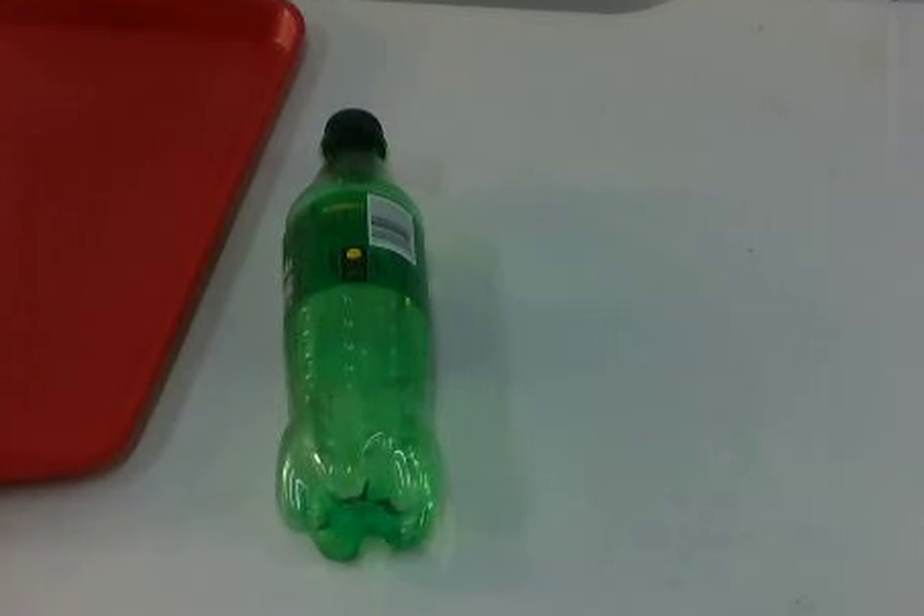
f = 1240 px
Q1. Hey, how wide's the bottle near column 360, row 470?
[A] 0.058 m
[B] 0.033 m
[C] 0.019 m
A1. [A] 0.058 m

